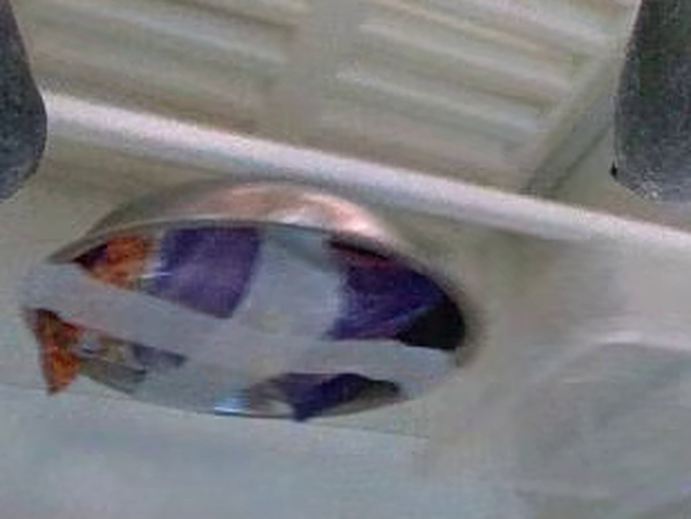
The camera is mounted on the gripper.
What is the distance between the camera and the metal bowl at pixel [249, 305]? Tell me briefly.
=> Estimated at 32.2 centimeters.
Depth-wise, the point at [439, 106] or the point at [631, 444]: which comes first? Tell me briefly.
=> That's the point at [631, 444].
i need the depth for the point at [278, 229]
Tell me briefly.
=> About 30.2 centimeters.
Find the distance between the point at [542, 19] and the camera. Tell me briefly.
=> The point at [542, 19] sits about 45.3 centimeters away.
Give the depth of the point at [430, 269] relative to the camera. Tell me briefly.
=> 31.1 centimeters from the camera.
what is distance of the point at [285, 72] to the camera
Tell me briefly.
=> Maybe 48.2 centimeters.
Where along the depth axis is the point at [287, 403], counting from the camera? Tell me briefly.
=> It's 39.5 centimeters away.
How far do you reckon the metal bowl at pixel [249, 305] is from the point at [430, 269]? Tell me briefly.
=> They're about 6.5 centimeters apart.
